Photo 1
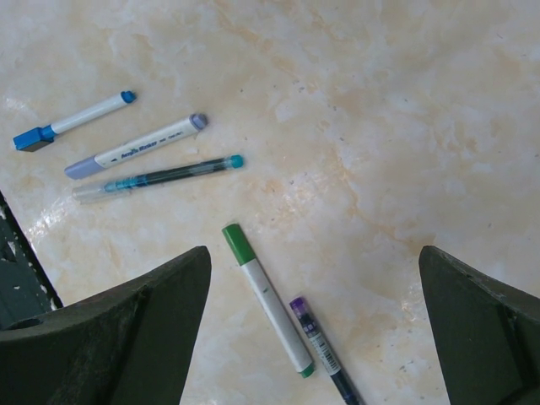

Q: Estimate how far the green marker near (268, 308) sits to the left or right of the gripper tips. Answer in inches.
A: left: 1.4 inches
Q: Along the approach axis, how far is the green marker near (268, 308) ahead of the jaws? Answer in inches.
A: 1.3 inches
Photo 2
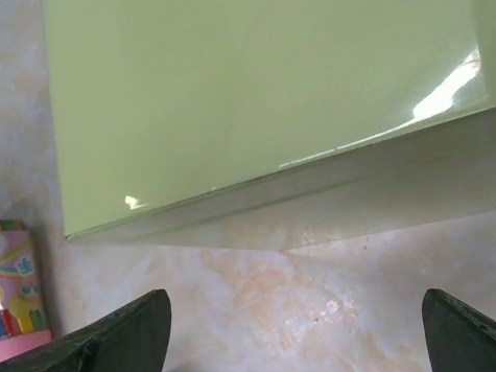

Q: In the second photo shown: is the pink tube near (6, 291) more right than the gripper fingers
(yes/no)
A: no
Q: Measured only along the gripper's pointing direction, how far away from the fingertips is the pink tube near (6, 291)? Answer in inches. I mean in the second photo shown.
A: 4.2 inches
